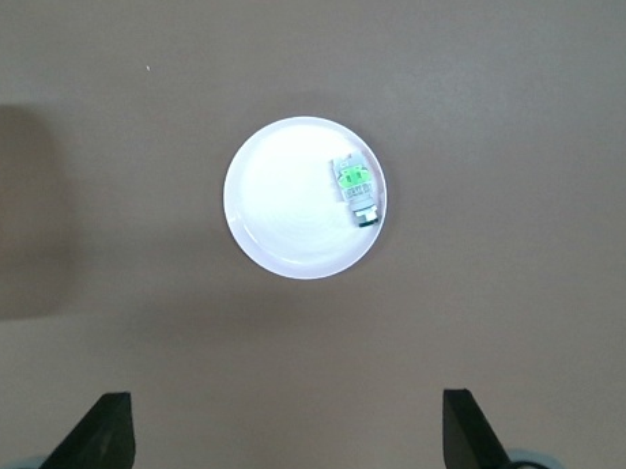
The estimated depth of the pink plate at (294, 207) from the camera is 0.608 meters.
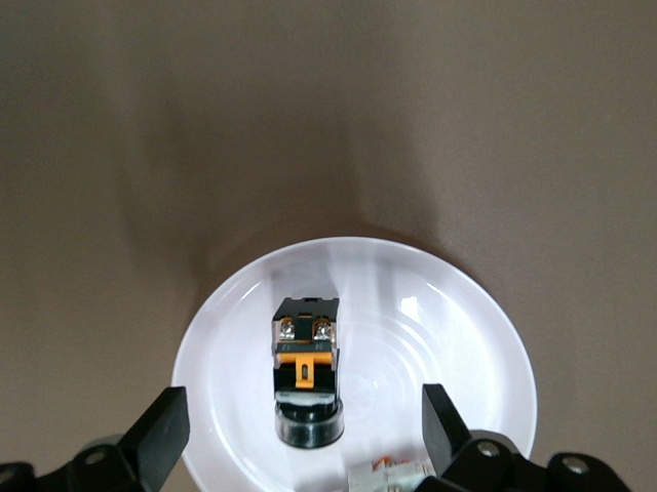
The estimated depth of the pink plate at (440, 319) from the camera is 0.200 meters.
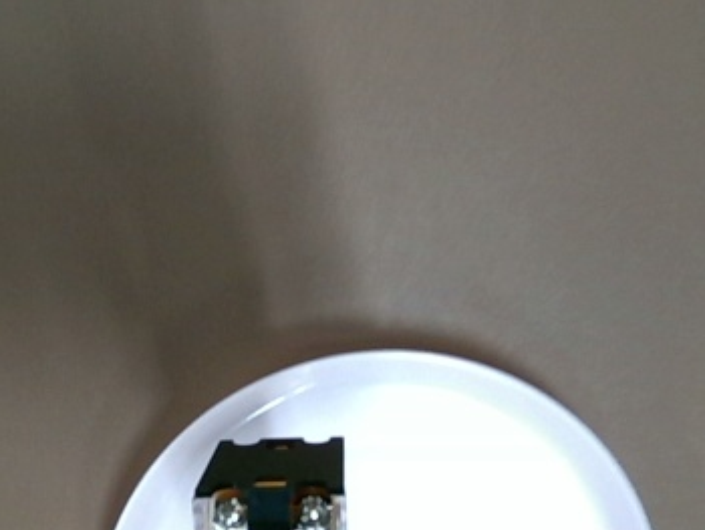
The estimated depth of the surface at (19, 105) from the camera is 0.238 meters.
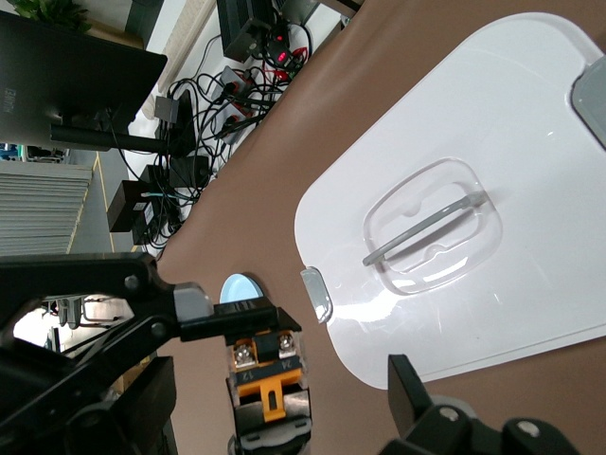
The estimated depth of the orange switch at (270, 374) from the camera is 0.132 meters.
